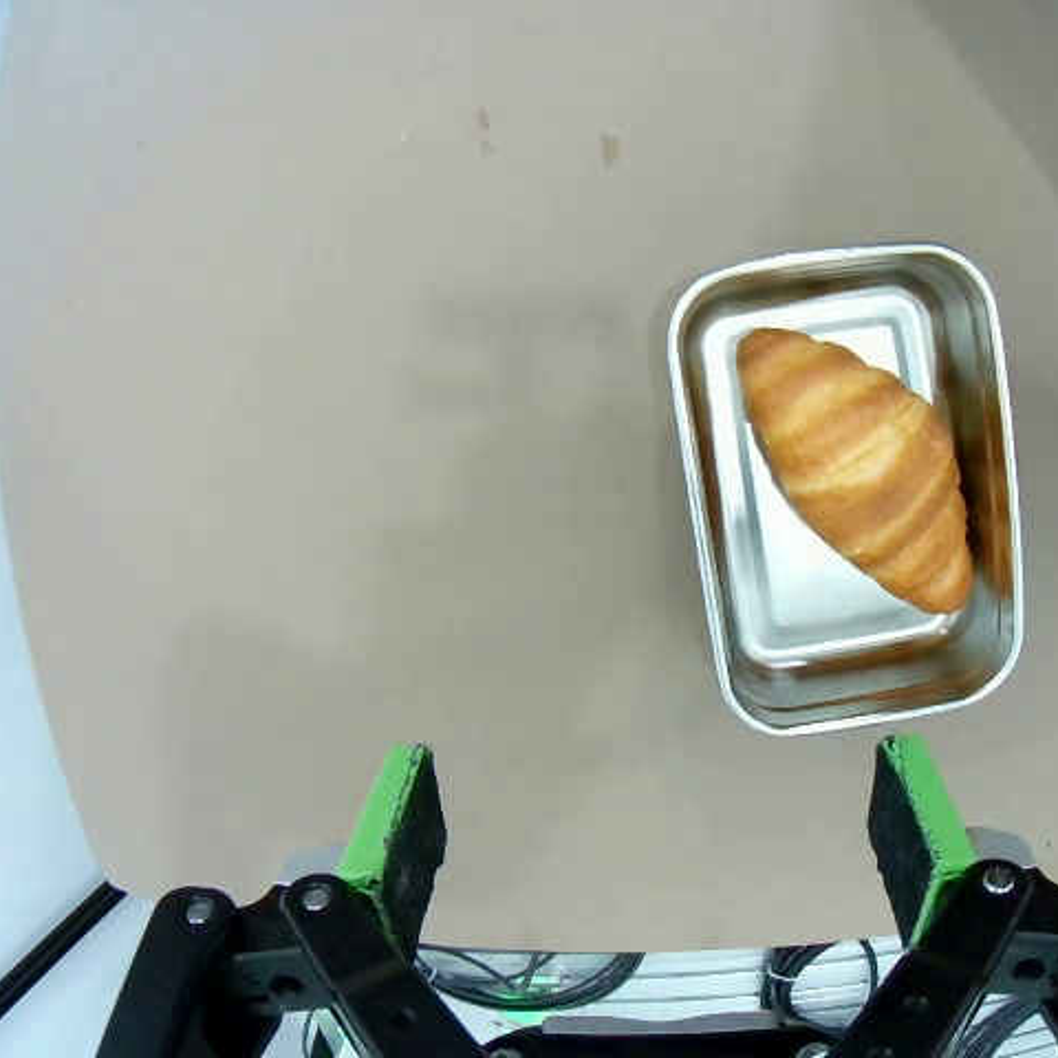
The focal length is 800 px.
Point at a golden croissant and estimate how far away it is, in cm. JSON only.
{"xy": [862, 463], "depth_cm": 29.3}
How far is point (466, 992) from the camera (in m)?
0.576
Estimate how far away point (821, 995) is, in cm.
57.2
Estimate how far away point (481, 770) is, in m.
0.386
